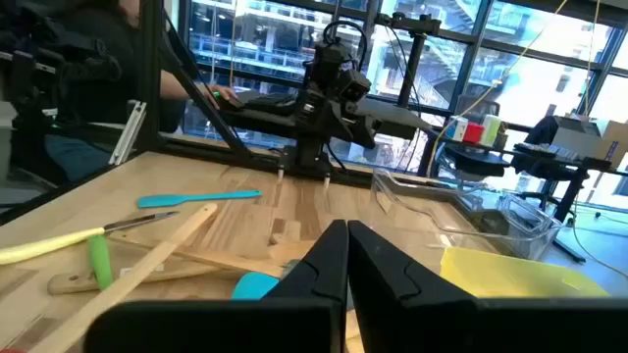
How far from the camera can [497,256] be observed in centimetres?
39.6

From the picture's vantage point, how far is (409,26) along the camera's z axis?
117.4cm

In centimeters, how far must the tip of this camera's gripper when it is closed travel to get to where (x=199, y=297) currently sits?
28.5

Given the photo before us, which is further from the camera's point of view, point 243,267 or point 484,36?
point 484,36

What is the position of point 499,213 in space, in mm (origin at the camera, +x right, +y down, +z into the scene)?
(377, 75, 667)

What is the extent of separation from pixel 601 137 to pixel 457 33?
167.9 centimetres

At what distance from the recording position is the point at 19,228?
381 mm

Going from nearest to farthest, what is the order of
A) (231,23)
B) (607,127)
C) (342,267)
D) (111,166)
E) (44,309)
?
1. (342,267)
2. (44,309)
3. (111,166)
4. (607,127)
5. (231,23)

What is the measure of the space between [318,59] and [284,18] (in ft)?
9.84

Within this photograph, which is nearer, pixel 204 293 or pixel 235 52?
pixel 204 293

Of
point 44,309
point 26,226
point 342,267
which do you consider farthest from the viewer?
point 26,226

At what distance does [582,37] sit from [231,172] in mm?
4275

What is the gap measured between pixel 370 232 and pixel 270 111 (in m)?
1.05

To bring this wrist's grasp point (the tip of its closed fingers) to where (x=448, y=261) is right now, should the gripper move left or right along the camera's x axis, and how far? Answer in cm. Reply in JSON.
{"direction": "right", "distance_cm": 14.8}

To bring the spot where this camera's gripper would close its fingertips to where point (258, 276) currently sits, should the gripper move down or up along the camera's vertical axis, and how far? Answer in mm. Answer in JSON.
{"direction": "down", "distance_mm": 88}

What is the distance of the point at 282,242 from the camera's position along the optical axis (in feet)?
1.53

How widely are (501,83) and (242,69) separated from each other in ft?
9.32

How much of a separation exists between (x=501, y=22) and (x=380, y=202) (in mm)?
3590

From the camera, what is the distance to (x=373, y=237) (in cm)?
8.9

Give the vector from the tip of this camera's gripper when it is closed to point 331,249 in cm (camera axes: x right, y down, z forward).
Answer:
(-0.8, 0.0, -2.8)

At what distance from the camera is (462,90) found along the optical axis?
3474 millimetres

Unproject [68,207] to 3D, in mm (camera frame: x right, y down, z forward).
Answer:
(-357, 42, 444)

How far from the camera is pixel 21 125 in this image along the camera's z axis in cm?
70.0

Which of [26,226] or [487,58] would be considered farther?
[487,58]

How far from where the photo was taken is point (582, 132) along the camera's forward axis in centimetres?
248.1

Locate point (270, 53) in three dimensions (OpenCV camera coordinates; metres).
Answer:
(-0.529, -1.296, 3.312)

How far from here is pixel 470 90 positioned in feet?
11.52
